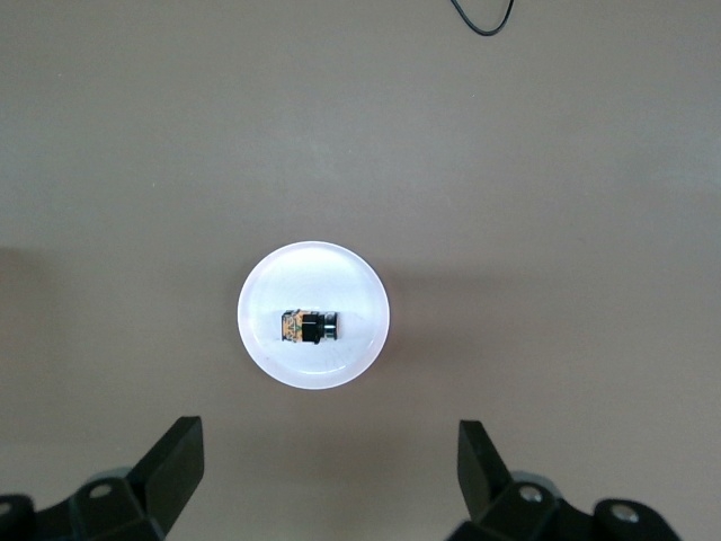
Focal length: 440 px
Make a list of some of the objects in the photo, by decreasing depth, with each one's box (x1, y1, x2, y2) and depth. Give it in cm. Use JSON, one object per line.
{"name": "white round plate", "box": [238, 241, 390, 389], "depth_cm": 53.6}
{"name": "small black orange motor", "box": [282, 309, 338, 344], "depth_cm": 51.7}

